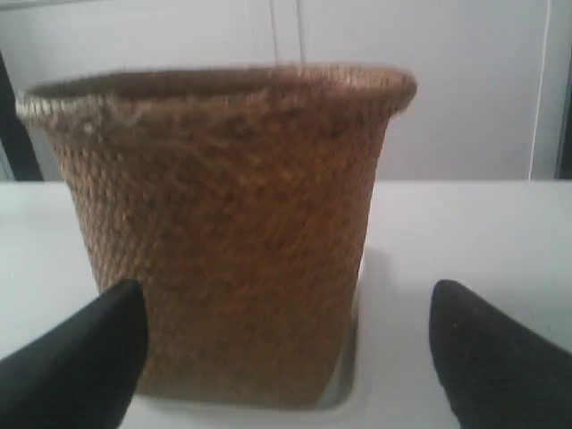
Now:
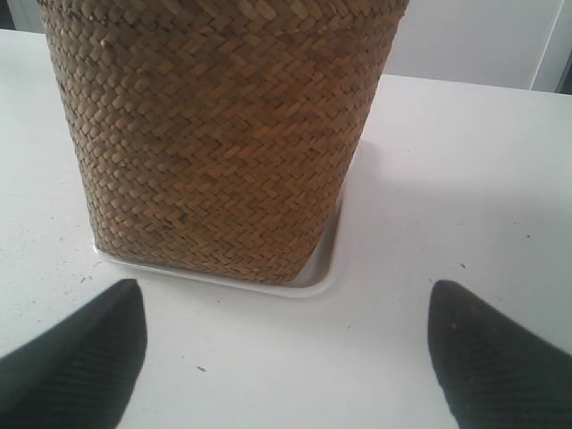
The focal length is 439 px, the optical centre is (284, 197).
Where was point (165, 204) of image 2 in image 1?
[186, 343]
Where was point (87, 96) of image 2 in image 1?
[111, 258]
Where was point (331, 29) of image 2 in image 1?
[316, 181]
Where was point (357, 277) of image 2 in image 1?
[380, 393]
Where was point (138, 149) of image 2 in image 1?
[158, 298]
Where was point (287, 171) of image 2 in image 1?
[295, 301]
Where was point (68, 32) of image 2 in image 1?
[95, 208]
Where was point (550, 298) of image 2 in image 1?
out of view
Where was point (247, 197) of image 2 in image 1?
[260, 329]
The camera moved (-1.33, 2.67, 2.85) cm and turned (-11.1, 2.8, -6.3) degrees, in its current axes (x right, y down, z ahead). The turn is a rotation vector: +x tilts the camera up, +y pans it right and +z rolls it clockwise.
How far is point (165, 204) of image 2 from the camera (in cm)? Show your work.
Match in image 1: (186, 343)
Lens distortion: small
Without the rotation = (186, 343) rotated by (11.1, -2.8, 6.3) degrees = (157, 242)
Shift in y = 242 − 204 = 38 px
Pixels from centre = 242 − 197 = 45 px
Depth = (focal length × move down − pixels from centre × move ahead) ÷ shift = (439 × 2.67 − 45 × 2.85) ÷ 38 = (1172.13 − 128.25) ÷ 38 = 1043.88 ÷ 38 = 27.5 cm
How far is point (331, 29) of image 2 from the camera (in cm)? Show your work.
Match in image 1: (316, 181)
Lens distortion: small
Without the rotation = (316, 181) rotated by (11.1, -2.8, 6.3) degrees = (301, 97)
Shift in y = 97 − 29 = 68 px
Pixels from centre = 97 − 197 = -100 px
Depth = (focal length × move down − pixels from centre × move ahead) ÷ shift = (439 × 2.67 − (-100) × 2.85) ÷ 68 = (1172.13 − (-285)) ÷ 68 = 1457.13 ÷ 68 = 21.4 cm
